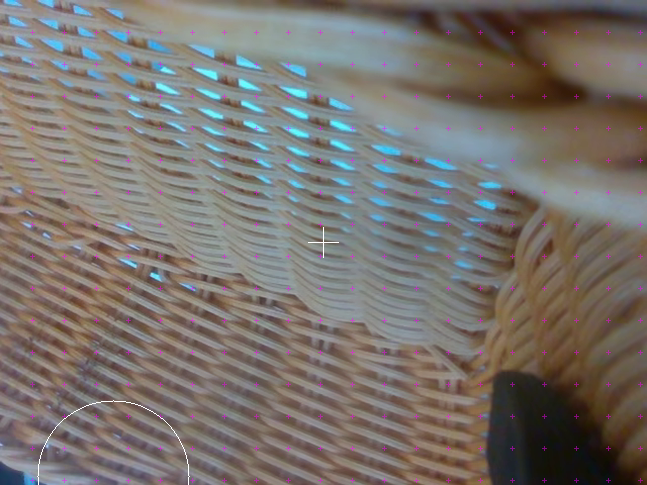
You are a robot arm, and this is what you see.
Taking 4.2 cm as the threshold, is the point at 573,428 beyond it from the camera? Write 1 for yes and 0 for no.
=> 1
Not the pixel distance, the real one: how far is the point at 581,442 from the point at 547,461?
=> roughly 0.9 cm
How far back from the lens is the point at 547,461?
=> roughly 9.0 cm
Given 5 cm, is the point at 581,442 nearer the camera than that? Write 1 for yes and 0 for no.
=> 0
